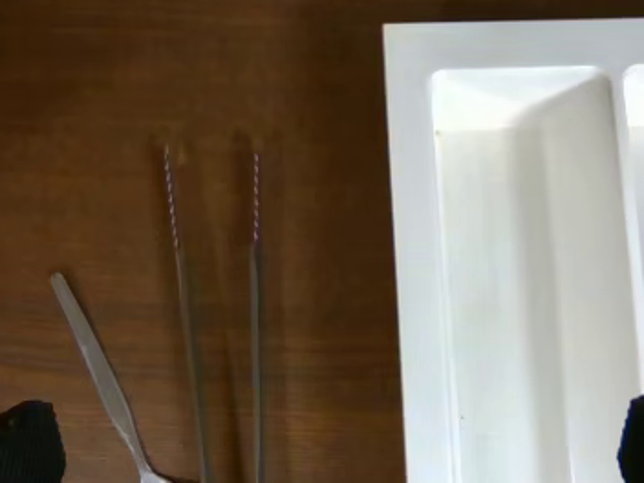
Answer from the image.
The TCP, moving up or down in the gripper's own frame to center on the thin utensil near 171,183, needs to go 3.4 cm down.
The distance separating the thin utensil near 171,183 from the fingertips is 20.5 cm.
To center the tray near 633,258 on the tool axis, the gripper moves 11.1 cm right and 4.1 cm down.
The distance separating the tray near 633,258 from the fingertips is 17.4 cm.
